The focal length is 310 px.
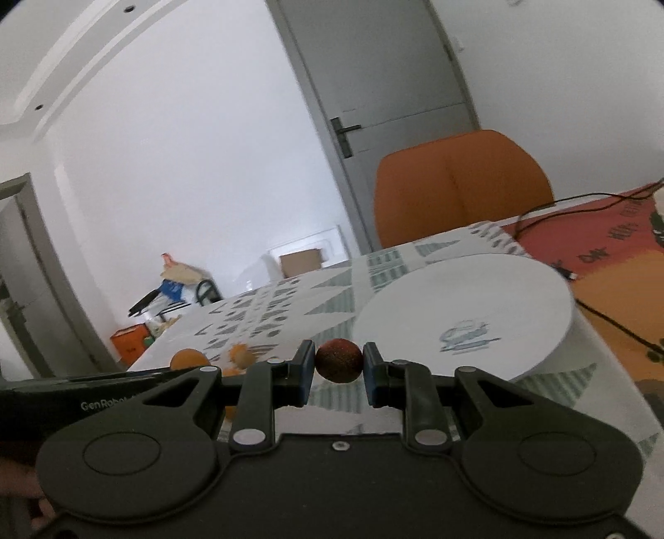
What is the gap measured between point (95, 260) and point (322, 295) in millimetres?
2581

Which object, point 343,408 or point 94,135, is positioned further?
point 94,135

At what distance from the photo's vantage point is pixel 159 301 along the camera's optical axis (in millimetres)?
1874

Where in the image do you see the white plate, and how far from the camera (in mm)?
[477, 307], 299 mm

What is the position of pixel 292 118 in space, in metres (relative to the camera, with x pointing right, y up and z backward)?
(-0.276, 0.867, -1.562)

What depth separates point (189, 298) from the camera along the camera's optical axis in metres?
1.78

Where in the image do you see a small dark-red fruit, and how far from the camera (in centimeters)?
(338, 360), 12.0 centimeters

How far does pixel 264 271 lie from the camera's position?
1.73 meters

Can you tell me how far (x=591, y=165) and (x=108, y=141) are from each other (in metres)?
2.74

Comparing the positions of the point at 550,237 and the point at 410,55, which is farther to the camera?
the point at 410,55

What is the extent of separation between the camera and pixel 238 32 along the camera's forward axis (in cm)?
135.1

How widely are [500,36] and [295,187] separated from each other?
1.33 m

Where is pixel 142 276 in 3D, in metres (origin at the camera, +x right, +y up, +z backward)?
(-1.524, -0.024, -2.027)

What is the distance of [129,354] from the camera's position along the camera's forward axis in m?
2.15

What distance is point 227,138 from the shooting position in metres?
1.62

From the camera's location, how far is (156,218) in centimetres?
184.4

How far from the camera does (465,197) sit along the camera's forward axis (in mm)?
752

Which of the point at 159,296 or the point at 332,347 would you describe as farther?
the point at 159,296

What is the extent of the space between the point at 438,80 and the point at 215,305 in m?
1.60
